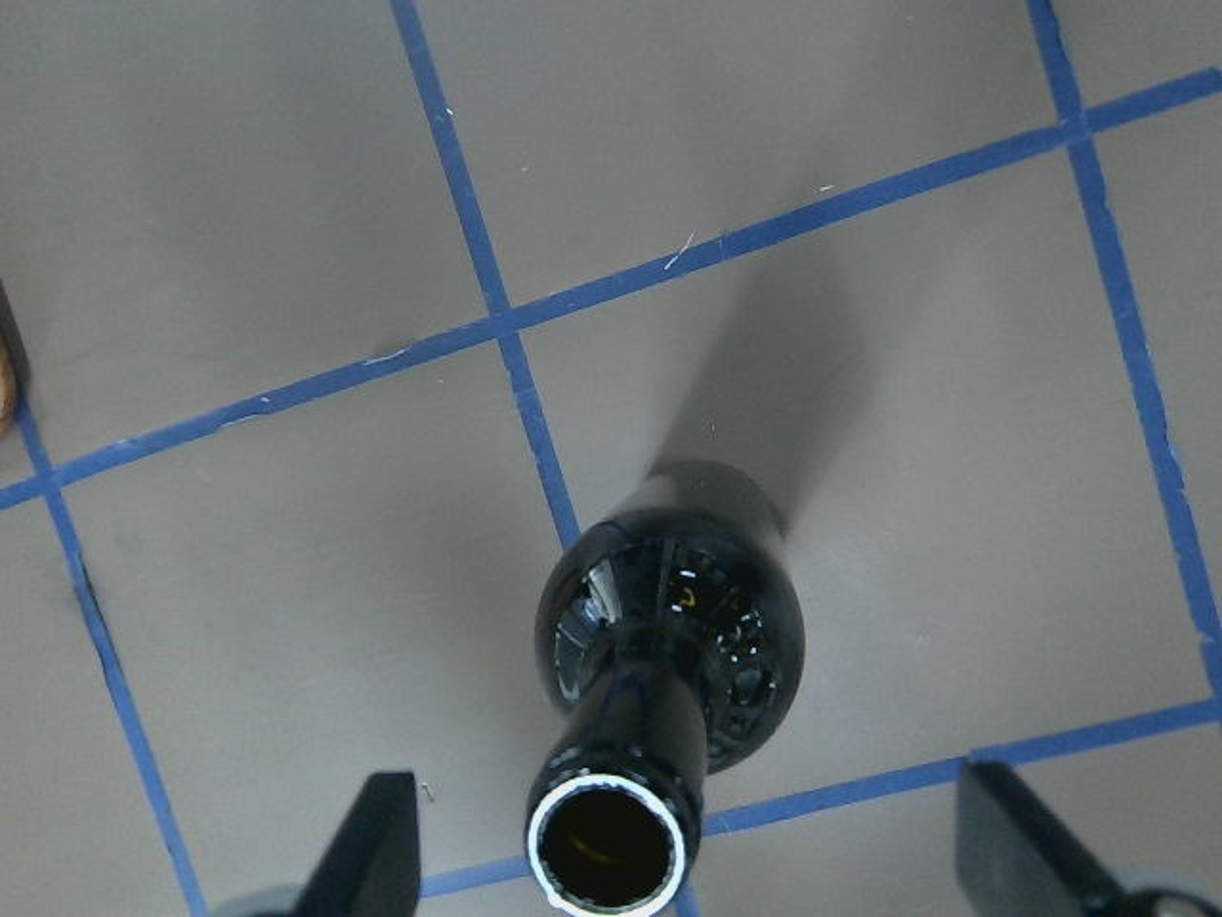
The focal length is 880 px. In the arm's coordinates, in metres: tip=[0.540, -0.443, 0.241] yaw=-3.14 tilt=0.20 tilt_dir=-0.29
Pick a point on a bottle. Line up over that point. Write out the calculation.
Bottle: pixel (667, 661)
Spot straight below the gripper: (685, 773)
Gap right in the image ≈ -0.010 m
Gap up in the image ≈ 0.009 m
Image right, in the arm's axes = (cos(yaw), sin(yaw)) = (cos(-3.14), sin(-3.14)) = (-1.000, -0.002)
Image up, in the arm's axes = (-sin(yaw), cos(yaw)) = (0.002, -1.000)
Move = gap right · image right + gap up · image up = -0.010 · (-1.000, -0.002) + 0.009 · (0.002, -1.000) = (0.010, -0.009) m
New position = tip + move = (0.540, -0.443) + (0.010, -0.009) = (0.550, -0.452) m
Distance to move = √(0.010² + (-0.009)²) = 0.013 m
Lined up to begin with (within 0.02 m)? 0.013 < 0.02, so yes
